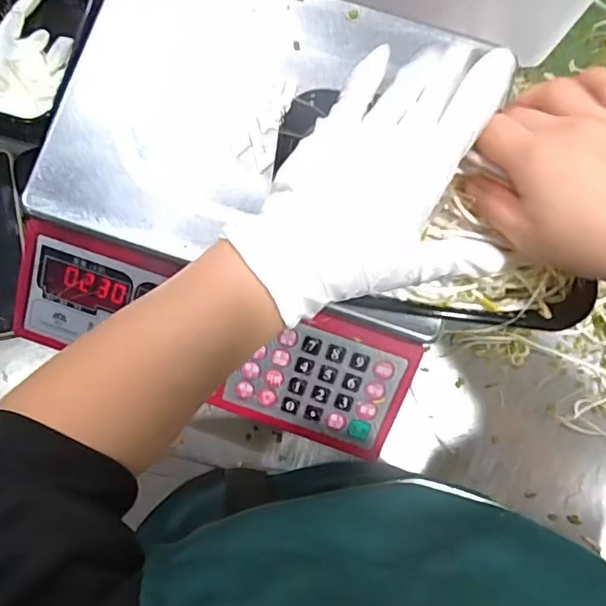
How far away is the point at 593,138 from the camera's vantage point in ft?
0.840

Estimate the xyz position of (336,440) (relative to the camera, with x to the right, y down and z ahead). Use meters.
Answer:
(0.025, 0.105, 0.419)

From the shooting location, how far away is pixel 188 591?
0.216 m

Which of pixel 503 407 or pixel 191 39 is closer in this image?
pixel 191 39

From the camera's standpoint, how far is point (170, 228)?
366mm

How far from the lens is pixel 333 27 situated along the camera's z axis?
0.399 m

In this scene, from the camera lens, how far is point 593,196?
24.8 cm

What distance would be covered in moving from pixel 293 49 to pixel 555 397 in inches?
13.63

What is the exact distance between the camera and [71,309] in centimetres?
40.7

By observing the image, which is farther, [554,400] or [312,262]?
[554,400]

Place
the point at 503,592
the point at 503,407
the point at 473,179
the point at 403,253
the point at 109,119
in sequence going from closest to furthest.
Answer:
the point at 503,592, the point at 403,253, the point at 473,179, the point at 109,119, the point at 503,407

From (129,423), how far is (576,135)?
9.47 inches

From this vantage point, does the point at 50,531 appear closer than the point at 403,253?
Yes

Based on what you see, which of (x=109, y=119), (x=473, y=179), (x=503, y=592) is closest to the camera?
(x=503, y=592)

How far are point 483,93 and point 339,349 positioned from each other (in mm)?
187

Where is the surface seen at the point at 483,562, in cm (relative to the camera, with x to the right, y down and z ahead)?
(7.3, 10.5, 22.8)

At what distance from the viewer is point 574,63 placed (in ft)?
1.722

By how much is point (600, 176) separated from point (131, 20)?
12.71 inches

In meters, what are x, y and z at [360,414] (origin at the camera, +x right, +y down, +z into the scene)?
(0.042, 0.083, 0.409)

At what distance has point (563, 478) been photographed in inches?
18.19

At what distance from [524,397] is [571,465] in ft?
0.213

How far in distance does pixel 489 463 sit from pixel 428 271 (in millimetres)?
246

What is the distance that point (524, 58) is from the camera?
1.667ft
